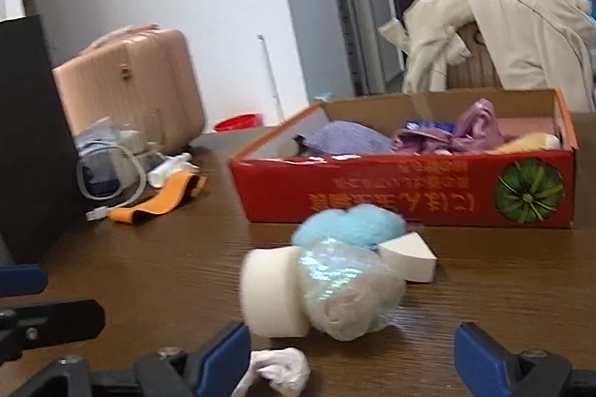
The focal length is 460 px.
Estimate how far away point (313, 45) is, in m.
3.078
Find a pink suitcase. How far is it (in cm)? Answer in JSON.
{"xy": [132, 78], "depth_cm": 67.5}
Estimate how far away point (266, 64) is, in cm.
296.5
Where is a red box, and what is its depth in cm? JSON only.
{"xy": [432, 188], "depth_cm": 38.1}
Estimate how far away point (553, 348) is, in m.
0.248
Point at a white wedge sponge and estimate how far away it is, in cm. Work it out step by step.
Pixel: (405, 255)
Opposite edges: (395, 239), (426, 282)
Apparent size = √((426 − 395)² + (282 − 239)²) = 53 px
True size ≈ 4.1 cm
Distance = focal length × true size / apparent size = 460 × 4.1 / 53 = 35.6 cm
